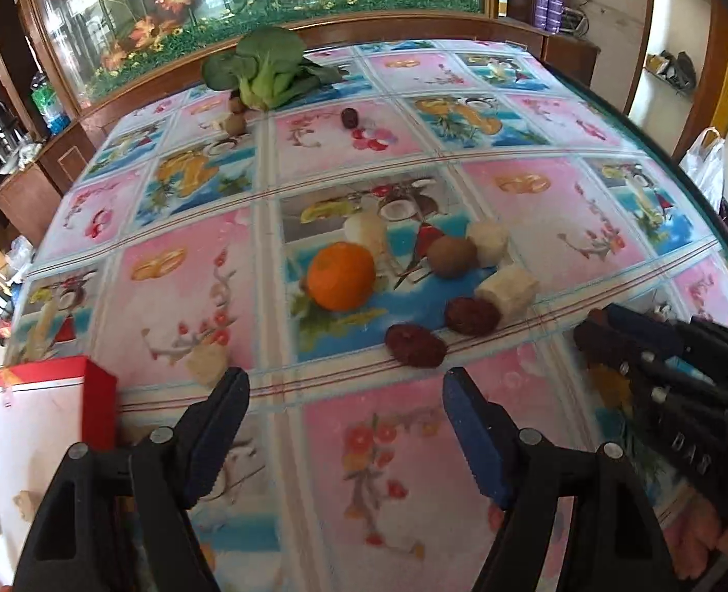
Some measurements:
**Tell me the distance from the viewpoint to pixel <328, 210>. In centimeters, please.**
20.3

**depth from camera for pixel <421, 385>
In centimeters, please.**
13.9

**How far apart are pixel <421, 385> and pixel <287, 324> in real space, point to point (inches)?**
2.9

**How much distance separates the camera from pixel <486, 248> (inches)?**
6.3

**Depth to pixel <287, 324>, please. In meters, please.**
0.161

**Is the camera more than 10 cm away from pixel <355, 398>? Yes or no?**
Yes.

